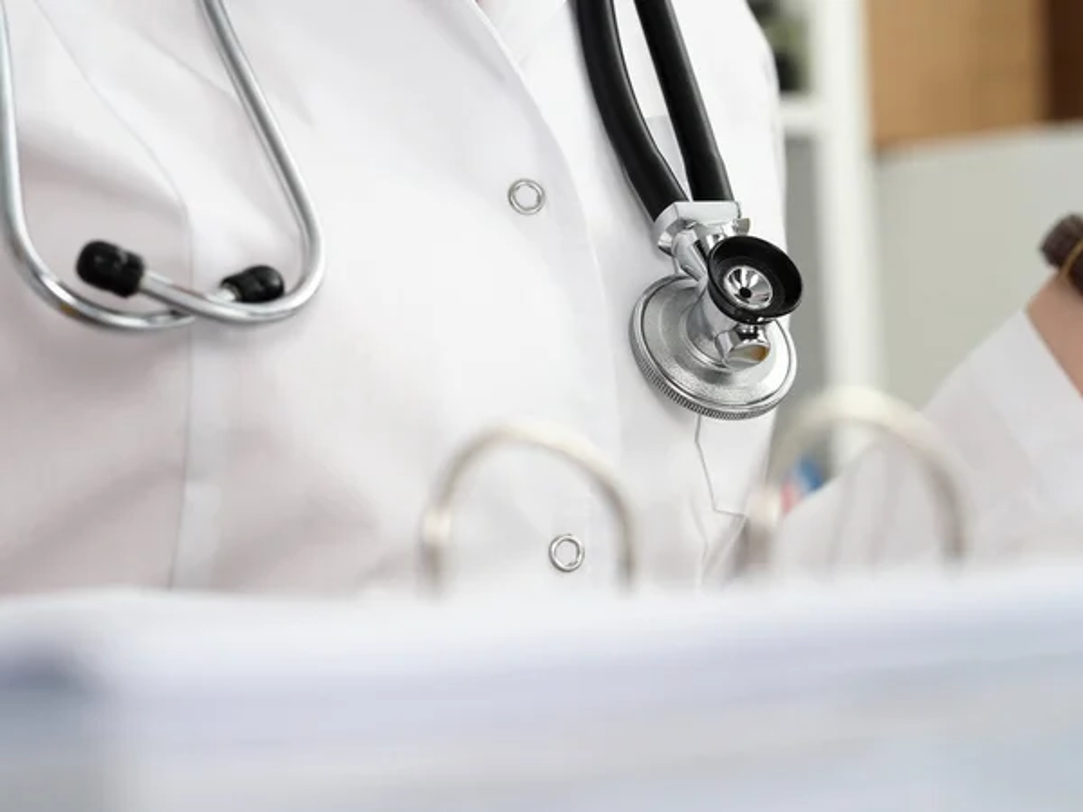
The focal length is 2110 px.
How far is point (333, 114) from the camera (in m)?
0.555
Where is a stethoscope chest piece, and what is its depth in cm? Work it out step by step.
Pixel: (710, 352)
Edge pixels: (634, 311), (784, 396)
Size in pixels = √((784 - 634)² + (396 - 311)²) = 172 px
Actual size ≈ 4.5 cm
Distance from the camera = focal length · actual size / size in pixels = 2110 · 4.5 / 172 = 55.2 cm
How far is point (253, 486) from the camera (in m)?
0.523
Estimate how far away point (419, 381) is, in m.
0.534
